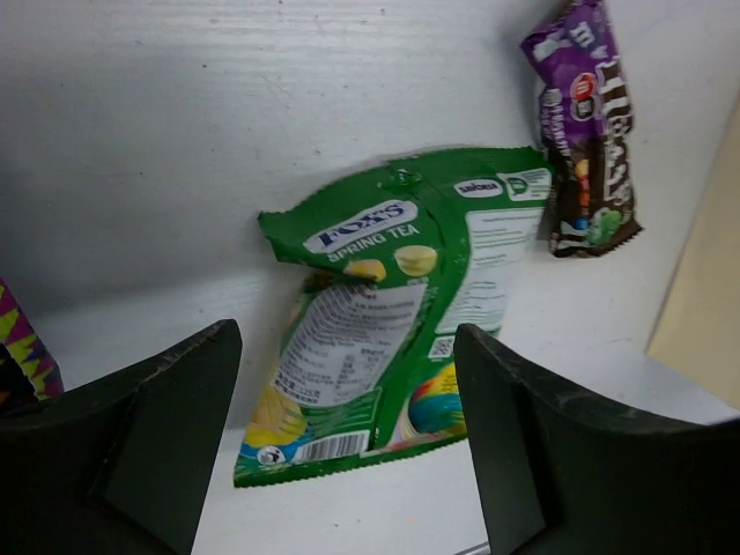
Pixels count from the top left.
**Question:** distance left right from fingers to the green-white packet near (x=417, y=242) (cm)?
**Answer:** Around 2.5 centimetres to the right.

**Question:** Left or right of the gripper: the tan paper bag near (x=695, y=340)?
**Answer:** Should be right.

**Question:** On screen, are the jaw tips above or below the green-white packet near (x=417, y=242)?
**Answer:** In the shot, the jaw tips are below the green-white packet near (x=417, y=242).

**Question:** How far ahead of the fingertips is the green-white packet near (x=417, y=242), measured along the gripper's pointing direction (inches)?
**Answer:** Looks like 1.2 inches.

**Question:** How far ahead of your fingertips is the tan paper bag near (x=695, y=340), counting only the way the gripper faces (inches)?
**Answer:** 2.7 inches or so.

